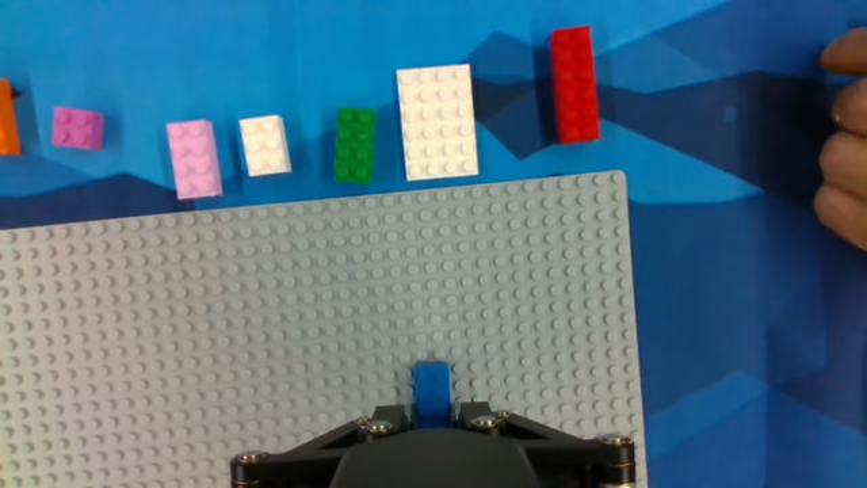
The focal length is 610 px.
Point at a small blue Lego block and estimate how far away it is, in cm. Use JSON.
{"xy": [431, 385], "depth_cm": 27.1}
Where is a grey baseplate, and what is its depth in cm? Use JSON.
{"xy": [271, 312], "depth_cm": 27.9}
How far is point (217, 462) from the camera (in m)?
0.283
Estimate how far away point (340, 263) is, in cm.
27.8
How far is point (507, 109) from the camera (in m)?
0.275
